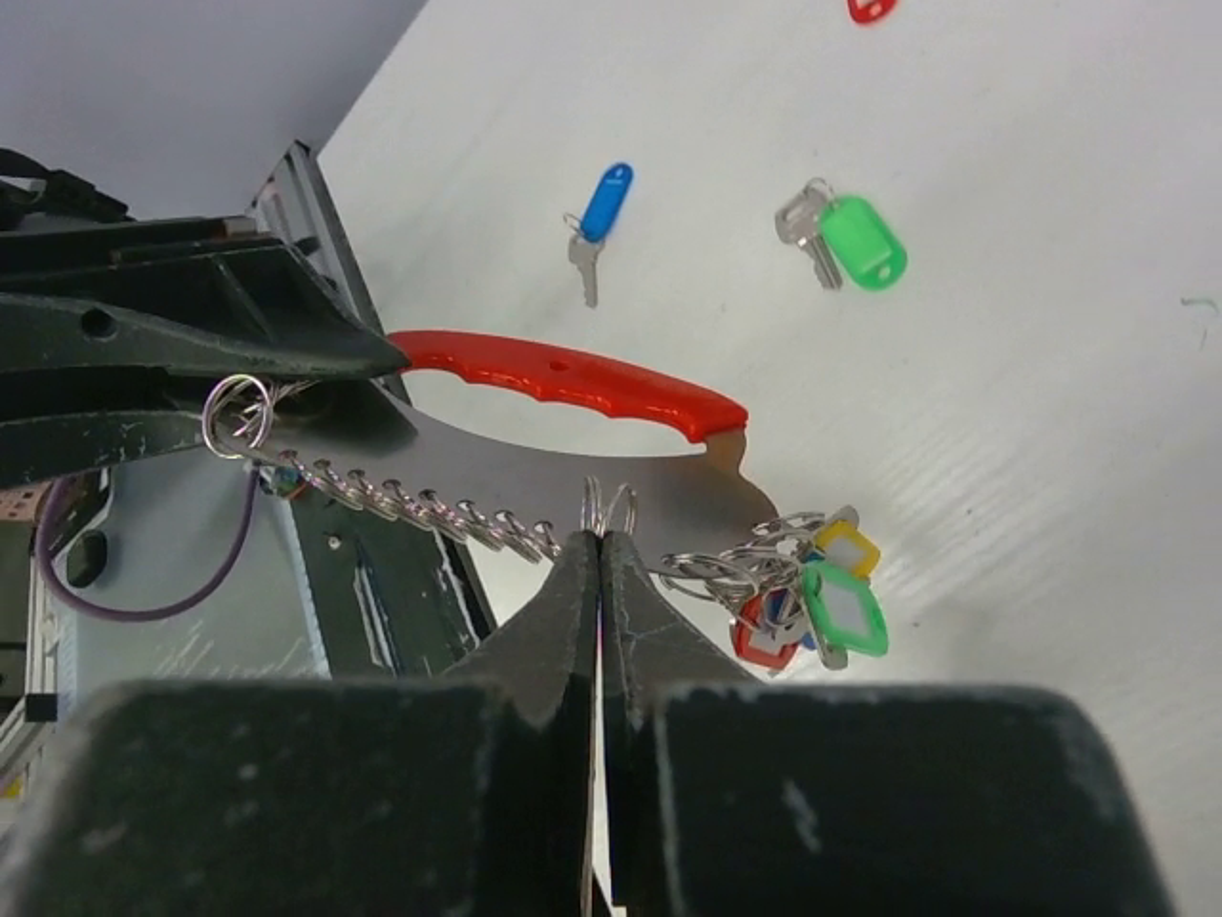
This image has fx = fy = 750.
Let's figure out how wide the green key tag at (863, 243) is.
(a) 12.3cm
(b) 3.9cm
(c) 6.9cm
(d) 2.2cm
(d)
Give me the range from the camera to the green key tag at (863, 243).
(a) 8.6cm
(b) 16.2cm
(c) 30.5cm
(c)
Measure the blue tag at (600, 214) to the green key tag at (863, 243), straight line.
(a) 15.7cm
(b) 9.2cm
(a)
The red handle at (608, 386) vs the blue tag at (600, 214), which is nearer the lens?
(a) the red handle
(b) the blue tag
(a)
